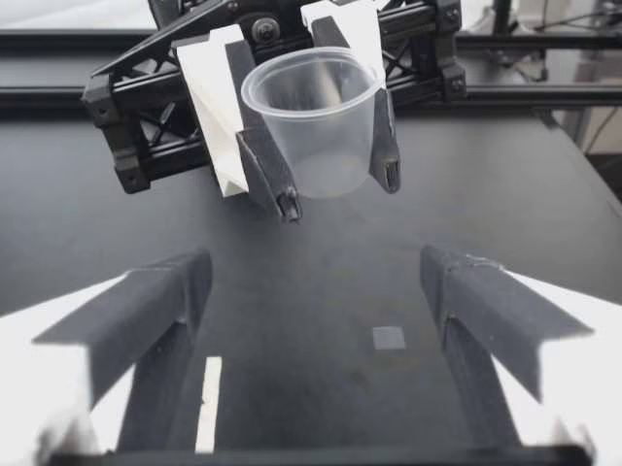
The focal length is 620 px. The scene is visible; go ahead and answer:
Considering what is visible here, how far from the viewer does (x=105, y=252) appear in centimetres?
42.7

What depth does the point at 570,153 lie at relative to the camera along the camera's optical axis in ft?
1.768

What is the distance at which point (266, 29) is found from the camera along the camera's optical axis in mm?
243

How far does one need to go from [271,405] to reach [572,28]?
25.58 inches

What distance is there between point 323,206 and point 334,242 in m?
0.044

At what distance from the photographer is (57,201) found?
1.554 ft

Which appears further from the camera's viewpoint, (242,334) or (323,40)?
(242,334)

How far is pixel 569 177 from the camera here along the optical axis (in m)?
0.508

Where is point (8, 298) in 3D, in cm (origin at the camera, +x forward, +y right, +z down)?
(39.1, -20.3, 4.4)

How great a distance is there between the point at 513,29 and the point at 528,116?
8.36 inches

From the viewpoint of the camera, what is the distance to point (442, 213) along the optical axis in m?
0.467

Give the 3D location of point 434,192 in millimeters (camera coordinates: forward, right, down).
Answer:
(488, 82, -29)

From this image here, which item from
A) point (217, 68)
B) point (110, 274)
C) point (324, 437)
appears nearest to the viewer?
point (217, 68)

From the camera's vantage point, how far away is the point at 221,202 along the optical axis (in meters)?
0.476

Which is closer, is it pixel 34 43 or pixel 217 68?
pixel 217 68

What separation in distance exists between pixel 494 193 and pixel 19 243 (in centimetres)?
35.2

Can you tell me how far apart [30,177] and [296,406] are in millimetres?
314

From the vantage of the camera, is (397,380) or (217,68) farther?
(397,380)

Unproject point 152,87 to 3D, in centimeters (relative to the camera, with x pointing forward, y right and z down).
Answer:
(23.8, -6.9, -5.5)

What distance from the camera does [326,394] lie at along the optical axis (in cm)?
33.4

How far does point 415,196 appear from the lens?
48.4 cm

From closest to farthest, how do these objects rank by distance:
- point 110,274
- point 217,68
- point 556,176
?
point 217,68, point 110,274, point 556,176

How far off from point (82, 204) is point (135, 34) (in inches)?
11.94
